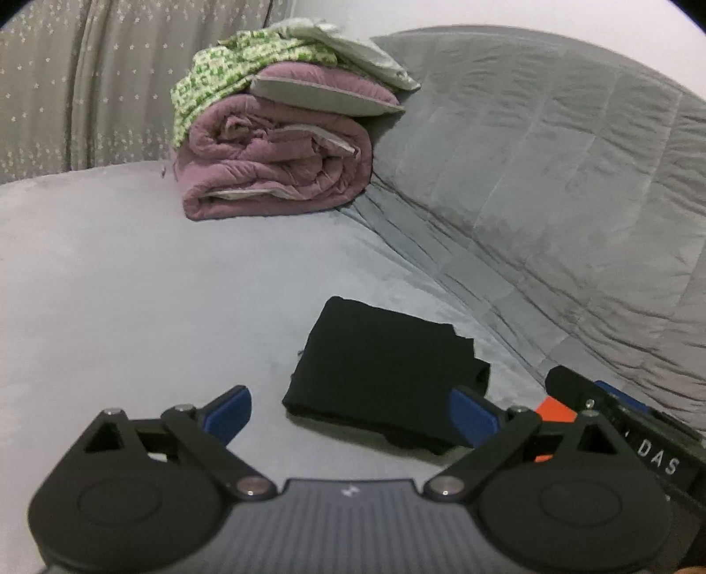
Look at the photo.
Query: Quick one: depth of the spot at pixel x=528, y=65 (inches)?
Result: It's 19.2 in away.
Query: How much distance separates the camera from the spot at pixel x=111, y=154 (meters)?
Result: Maybe 1.487 m.
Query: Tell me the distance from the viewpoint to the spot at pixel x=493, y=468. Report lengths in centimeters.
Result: Estimated at 6.3 cm.
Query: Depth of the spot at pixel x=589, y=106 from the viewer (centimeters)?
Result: Estimated at 40.2 cm.
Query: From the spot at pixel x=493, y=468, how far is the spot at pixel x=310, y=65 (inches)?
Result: About 31.9 in.
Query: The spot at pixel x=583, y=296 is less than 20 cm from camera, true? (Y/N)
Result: N
